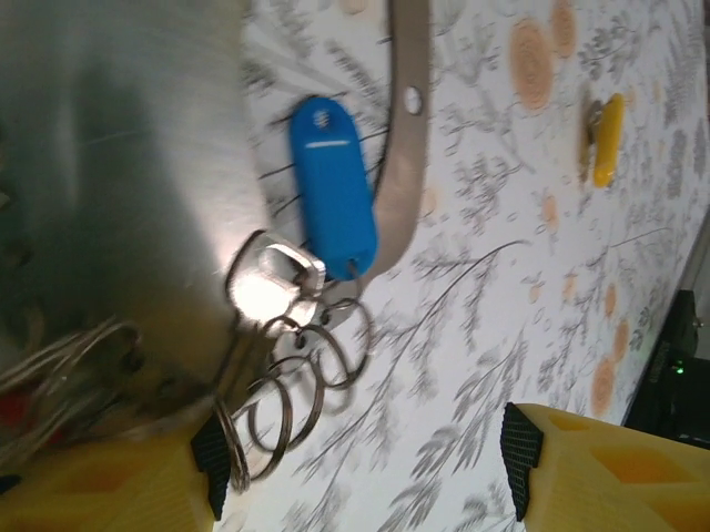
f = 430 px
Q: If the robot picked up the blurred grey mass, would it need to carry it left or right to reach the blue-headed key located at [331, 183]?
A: right
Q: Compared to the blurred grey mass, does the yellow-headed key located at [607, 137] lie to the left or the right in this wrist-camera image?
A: right
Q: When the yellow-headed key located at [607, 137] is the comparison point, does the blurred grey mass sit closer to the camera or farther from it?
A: closer
